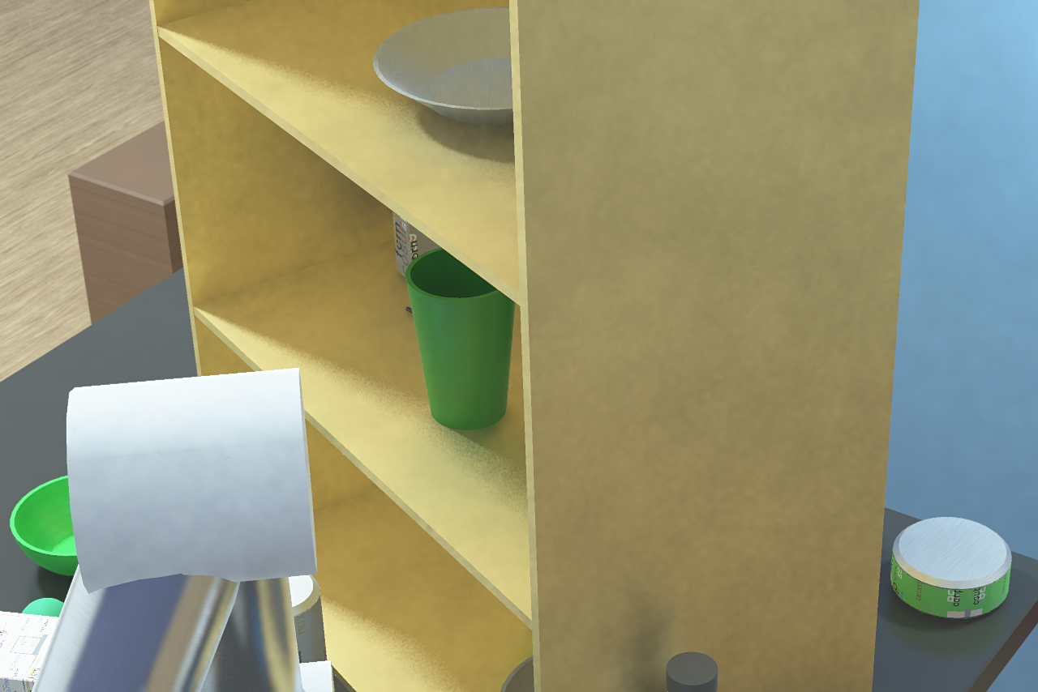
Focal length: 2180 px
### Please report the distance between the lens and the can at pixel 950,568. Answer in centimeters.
156 centimeters

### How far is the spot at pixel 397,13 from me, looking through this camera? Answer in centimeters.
144 centimeters

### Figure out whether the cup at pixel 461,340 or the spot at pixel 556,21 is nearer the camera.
The spot at pixel 556,21

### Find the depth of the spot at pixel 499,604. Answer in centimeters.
159 centimeters

